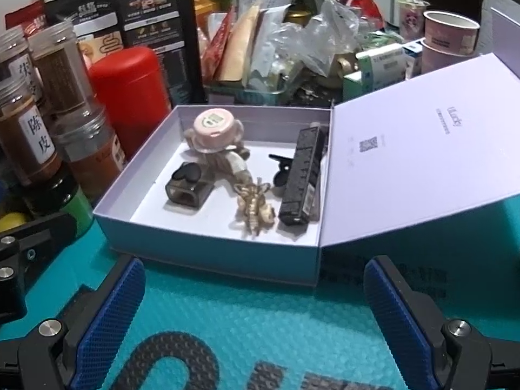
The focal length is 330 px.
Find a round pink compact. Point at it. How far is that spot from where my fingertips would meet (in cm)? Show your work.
Where the fingertips would meet: at (258, 258), depth ≈ 12.9 cm
Round pink compact: at (218, 131), depth ≈ 37.7 cm
Ahead = object depth - fingertip depth = 37.7 - 12.9 = 24.8 cm
Right of the fingertips ≈ -4.4 cm
Down from the fingertips ≈ -7.6 cm
Distance = sqrt(ahead^2 + right^2 + down^2) = sqrt(24.8^2 + (-4.4)^2 + (-7.6)^2) = 26.3 cm
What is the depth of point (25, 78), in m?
0.31
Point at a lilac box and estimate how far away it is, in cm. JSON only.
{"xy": [512, 121], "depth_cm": 22.1}
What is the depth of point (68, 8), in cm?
41.5
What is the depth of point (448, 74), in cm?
32.6
